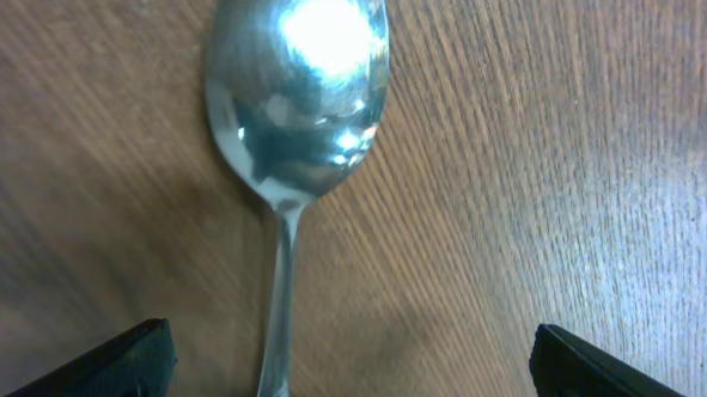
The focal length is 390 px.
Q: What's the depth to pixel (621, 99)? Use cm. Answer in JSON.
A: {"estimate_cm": 11.2}
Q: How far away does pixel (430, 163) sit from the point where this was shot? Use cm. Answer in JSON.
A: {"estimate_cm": 11.4}
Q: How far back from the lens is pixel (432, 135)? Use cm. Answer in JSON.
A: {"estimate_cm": 11.0}
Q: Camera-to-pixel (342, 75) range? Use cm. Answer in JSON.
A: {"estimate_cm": 9.6}
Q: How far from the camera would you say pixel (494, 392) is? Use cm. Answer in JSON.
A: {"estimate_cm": 16.6}
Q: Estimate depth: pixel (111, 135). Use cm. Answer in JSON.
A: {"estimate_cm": 10.0}
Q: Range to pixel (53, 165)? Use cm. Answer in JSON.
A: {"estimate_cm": 10.2}
